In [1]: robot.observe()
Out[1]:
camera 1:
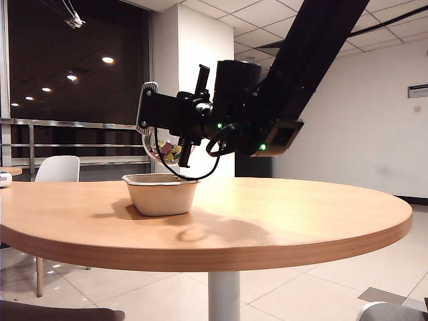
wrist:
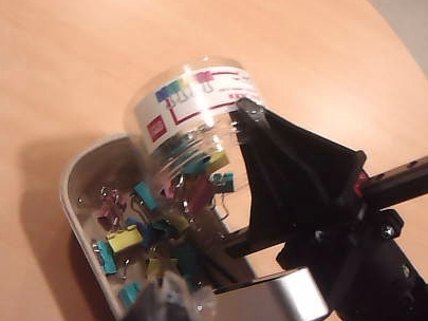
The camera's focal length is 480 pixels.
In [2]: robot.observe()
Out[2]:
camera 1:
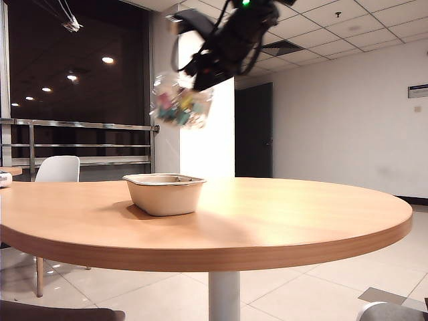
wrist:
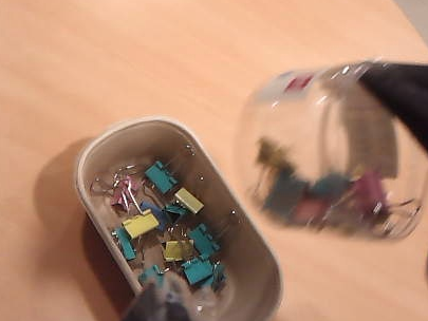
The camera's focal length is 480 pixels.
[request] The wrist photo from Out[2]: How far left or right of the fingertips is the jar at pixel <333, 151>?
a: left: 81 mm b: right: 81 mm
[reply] b: right: 81 mm
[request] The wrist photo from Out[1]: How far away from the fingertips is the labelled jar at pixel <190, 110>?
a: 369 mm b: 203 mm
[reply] b: 203 mm
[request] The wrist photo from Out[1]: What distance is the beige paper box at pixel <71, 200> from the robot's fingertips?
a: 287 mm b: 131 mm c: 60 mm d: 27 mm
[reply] a: 287 mm
